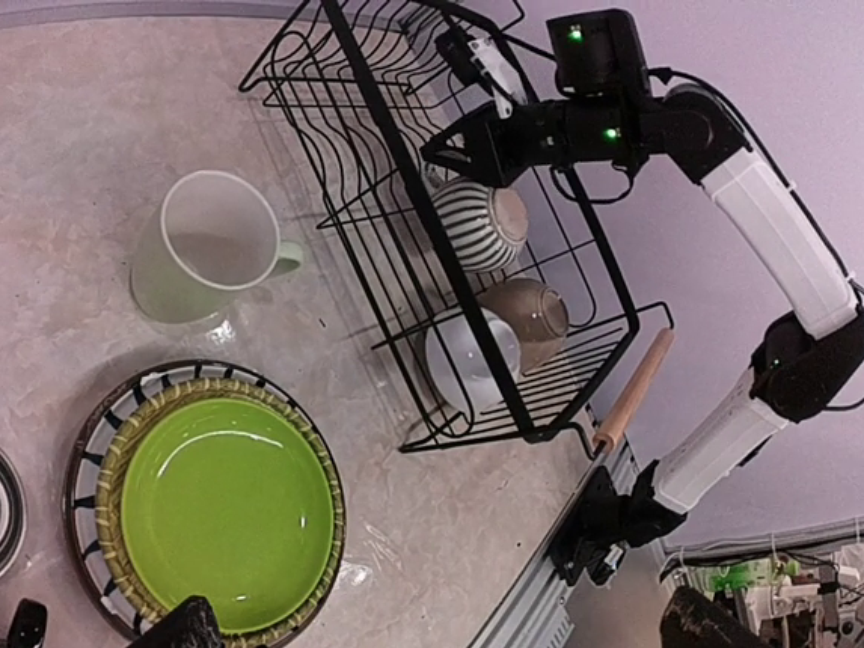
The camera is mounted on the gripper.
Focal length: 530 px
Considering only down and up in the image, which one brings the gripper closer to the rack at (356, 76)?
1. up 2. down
1
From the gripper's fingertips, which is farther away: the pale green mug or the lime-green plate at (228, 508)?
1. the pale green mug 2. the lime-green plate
1
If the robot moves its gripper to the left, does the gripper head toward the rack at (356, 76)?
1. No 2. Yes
2
